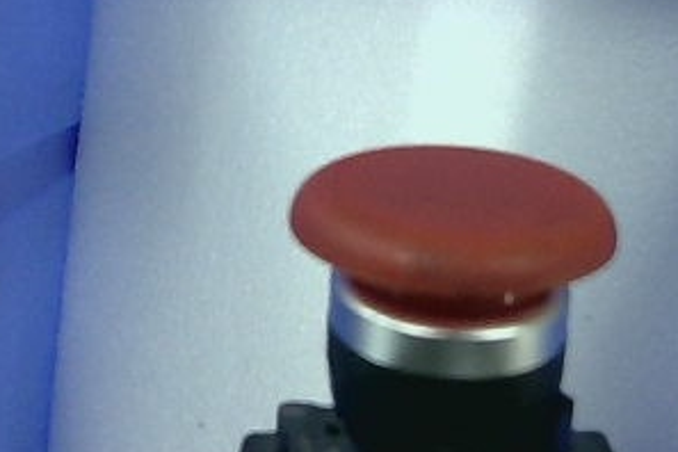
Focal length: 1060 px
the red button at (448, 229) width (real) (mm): 42
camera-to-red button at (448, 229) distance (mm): 132
